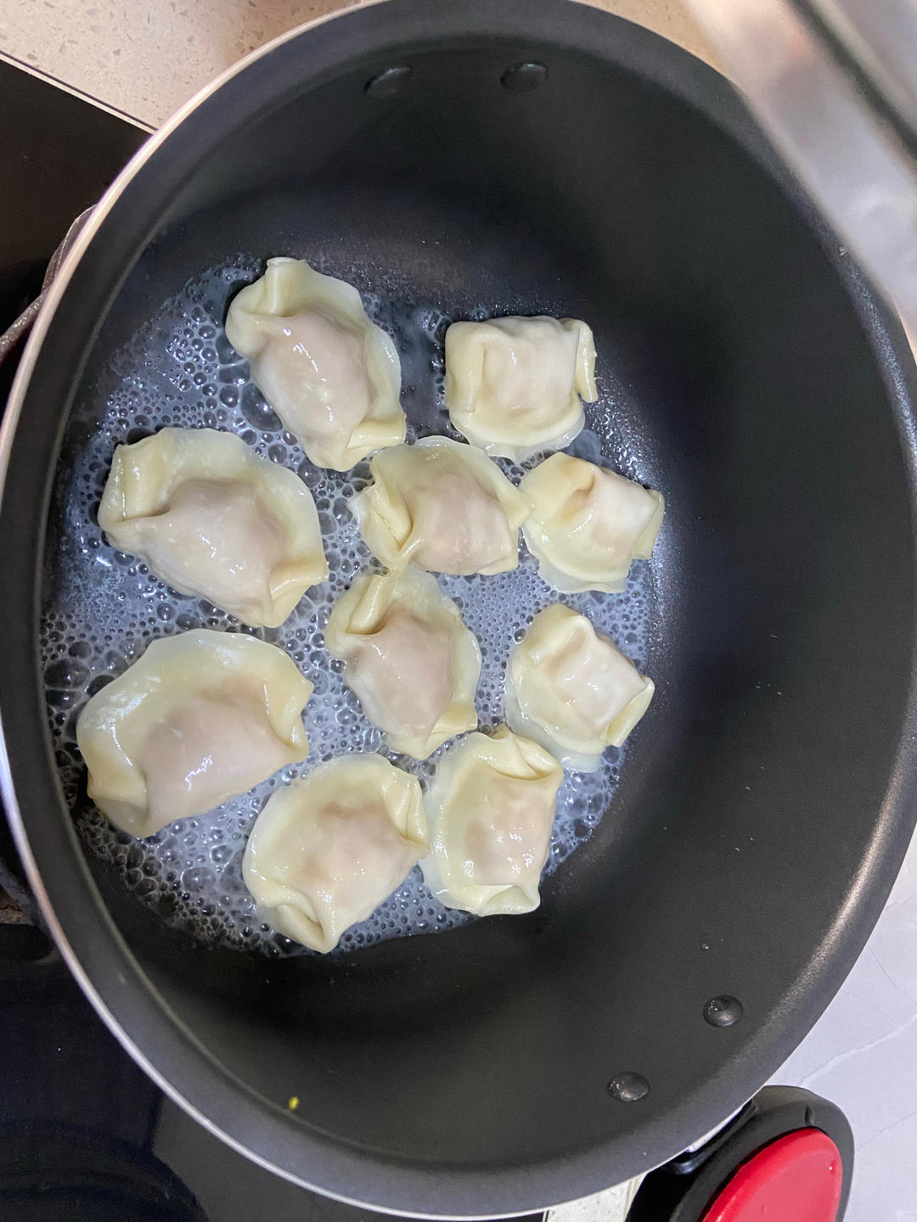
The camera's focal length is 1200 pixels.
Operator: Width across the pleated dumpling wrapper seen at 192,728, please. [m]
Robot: 0.050 meters.
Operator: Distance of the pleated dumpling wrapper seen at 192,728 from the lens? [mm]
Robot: 351 millimeters.
